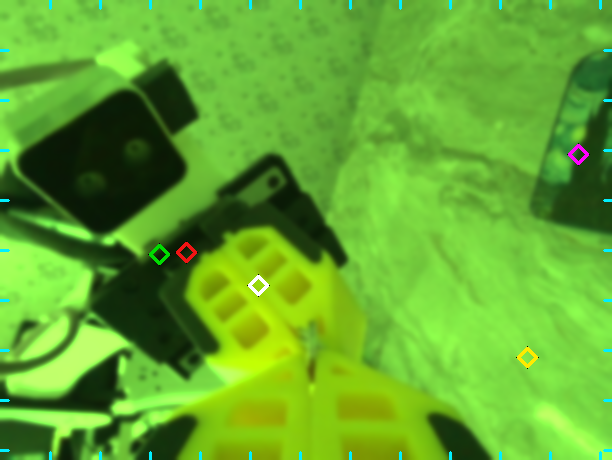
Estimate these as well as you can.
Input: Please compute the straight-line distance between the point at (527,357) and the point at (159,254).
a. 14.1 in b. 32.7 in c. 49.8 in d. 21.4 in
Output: a
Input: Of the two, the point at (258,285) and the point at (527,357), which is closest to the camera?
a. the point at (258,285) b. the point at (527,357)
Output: a
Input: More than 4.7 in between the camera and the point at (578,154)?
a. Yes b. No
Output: a
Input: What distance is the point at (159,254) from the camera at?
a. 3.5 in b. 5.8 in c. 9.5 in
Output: b
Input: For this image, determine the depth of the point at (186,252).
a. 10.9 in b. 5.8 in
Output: b
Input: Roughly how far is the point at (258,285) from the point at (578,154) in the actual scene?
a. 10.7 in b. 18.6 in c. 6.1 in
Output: a
